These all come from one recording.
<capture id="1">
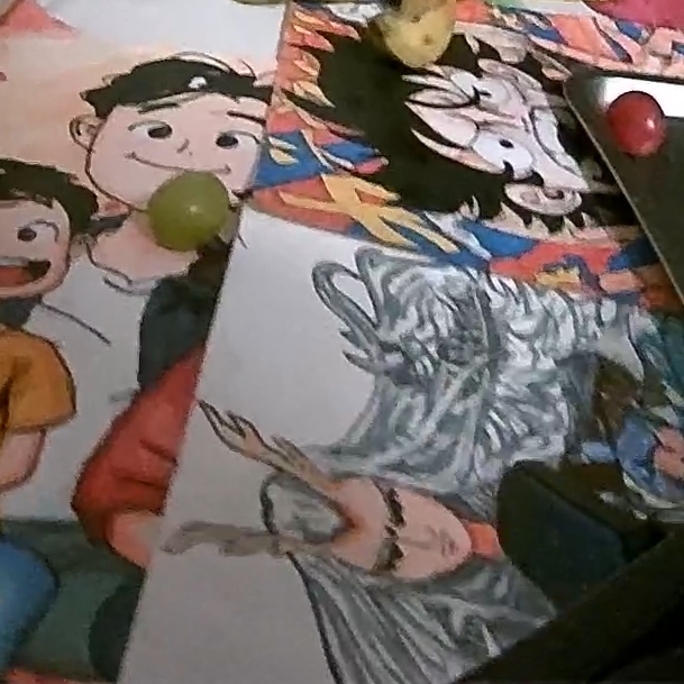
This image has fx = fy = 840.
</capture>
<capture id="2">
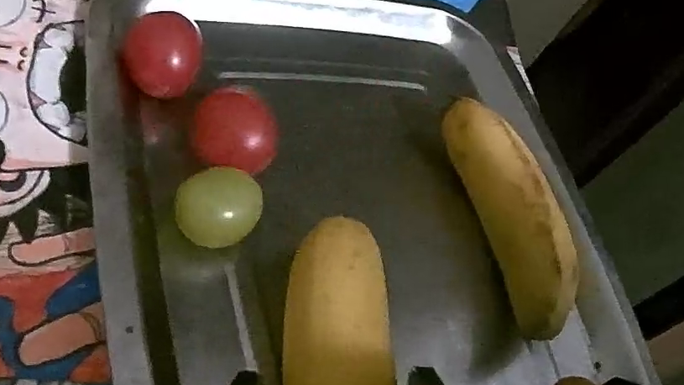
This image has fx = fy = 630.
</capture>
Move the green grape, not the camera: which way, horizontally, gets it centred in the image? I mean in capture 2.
right

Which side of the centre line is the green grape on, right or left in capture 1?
left

